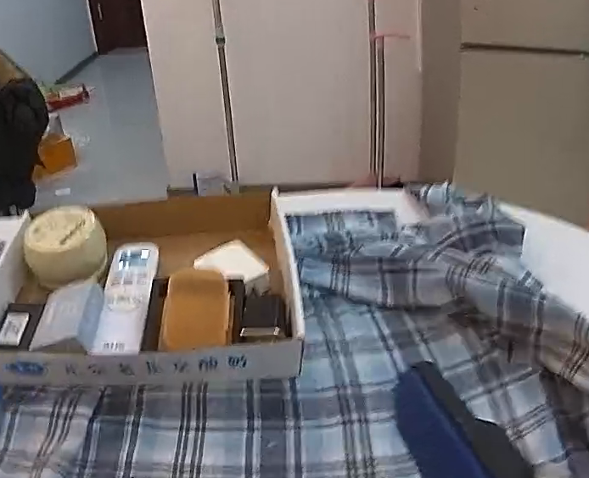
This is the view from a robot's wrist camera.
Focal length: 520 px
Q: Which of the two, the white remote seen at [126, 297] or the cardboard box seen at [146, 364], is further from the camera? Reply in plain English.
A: Checking the white remote seen at [126, 297] against the cardboard box seen at [146, 364], the farther from the camera turns out to be the white remote.
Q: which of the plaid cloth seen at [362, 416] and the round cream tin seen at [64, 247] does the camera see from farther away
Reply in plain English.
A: Of the two, the plaid cloth seen at [362, 416] and the round cream tin seen at [64, 247], the farther is the round cream tin.
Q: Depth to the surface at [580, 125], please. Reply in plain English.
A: The surface at [580, 125] appears at a camera distance of 1293 mm.
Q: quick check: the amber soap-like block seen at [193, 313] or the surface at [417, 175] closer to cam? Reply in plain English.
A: Weighing the amber soap-like block seen at [193, 313] against the surface at [417, 175] for camera distance, the nearer is the amber soap-like block seen at [193, 313].
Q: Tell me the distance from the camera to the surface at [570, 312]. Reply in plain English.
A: The distance between the camera and the surface at [570, 312] comes out to 316 mm.
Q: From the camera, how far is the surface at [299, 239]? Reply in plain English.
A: The camera sees the surface at [299, 239] at a depth of 477 mm.
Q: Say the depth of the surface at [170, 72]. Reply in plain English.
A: The distance between the lens and the surface at [170, 72] is 1705 mm.
